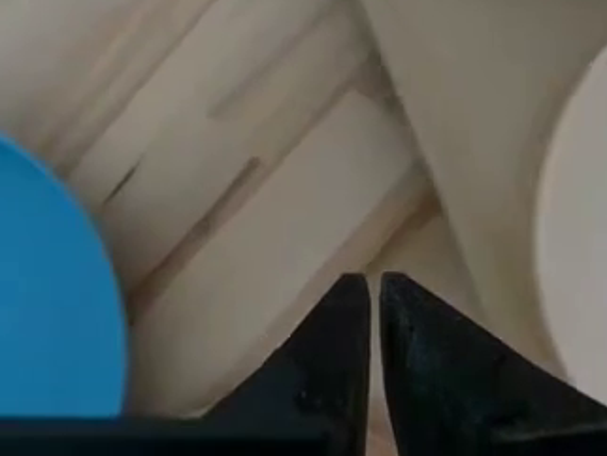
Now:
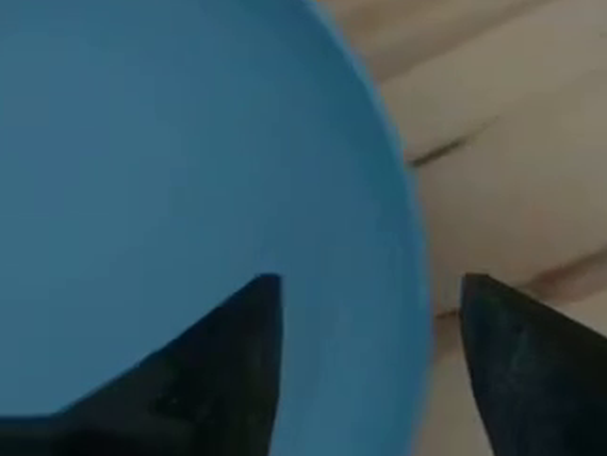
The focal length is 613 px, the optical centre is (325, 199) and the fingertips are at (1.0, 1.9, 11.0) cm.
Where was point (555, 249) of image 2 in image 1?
[197, 209]
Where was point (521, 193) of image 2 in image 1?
[171, 185]
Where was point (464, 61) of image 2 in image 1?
[119, 128]
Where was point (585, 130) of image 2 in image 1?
[191, 138]
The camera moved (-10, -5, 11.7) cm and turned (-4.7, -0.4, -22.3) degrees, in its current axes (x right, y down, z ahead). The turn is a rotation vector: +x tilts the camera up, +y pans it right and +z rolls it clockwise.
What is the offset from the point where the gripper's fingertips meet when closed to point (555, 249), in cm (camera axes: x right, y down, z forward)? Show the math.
Same point in image 1: (197, 209)
Lens distortion: small
With the camera's turn undone = (197, 209) rotated by (4.7, 0.4, 22.3) degrees = (216, 111)
Parallax in x = 216 - 555 = -339 px
Pixels from centre = 216 - 325 = -109 px
Depth = (focal length · move right - pixels from centre · move ahead) / parallax = (613 · (-10) - (-109) · 11.7) / (-339) = (-6130 - (-1275.3)) / (-339) = -4854.7 / (-339) = 14.3 cm
Right of the camera = (x - centre x) · depth / focal length = (555 - 325) · 14.3 / 613 = 5.4 cm
Down from the camera = (y - centre y) · depth / focal length = (249 - 199) · 14.3 / 613 = 1.2 cm
Offset = (right, down, depth) - fingertips = (5.4, 1.2, 14.3) - (1.0, 1.9, 11.0) = (4.4, -0.7, 3.3) cm
Between the fingers? no
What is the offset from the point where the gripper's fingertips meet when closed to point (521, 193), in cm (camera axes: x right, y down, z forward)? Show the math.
Same point in image 1: (171, 185)
Lens distortion: small
With the camera's turn undone = (171, 185) rotated by (4.7, 0.4, 22.3) degrees = (201, 79)
Parallax in x = 201 - 521 = -320 px
Pixels from centre = 201 - 325 = -124 px
Depth = (focal length · move right - pixels from centre · move ahead) / parallax = (613 · (-10) - (-124) · 11.7) / (-320) = (-6130 - (-1450.8)) / (-320) = -4679.2 / (-320) = 14.6 cm
Right of the camera = (x - centre x) · depth / focal length = (521 - 325) · 14.6 / 613 = 4.7 cm
Down from the camera = (y - centre y) · depth / focal length = (193 - 199) · 14.6 / 613 = -0.1 cm
Offset = (right, down, depth) - fingertips = (4.7, -0.1, 14.6) - (1.0, 1.9, 11.0) = (3.7, -2.0, 3.6) cm
Between the fingers? no
